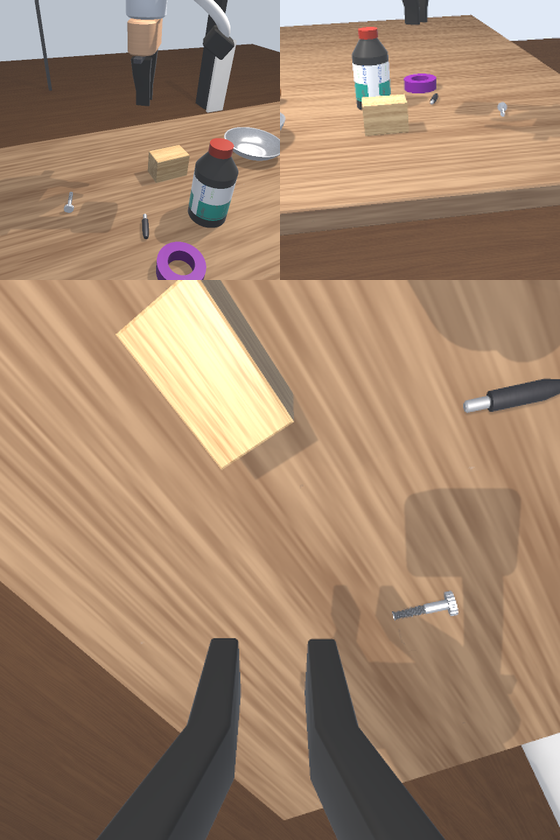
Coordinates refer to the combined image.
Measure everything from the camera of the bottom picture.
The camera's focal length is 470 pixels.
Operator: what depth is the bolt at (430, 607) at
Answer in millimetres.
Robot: ~276 mm
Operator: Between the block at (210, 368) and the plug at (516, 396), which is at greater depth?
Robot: The plug
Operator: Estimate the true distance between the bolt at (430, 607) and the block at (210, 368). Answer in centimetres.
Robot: ~18.3 cm
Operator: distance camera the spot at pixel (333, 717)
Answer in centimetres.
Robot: ~8.8 cm
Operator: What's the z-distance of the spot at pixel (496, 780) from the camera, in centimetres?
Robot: ~196.1 cm
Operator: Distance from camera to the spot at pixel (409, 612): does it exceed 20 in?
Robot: Nope
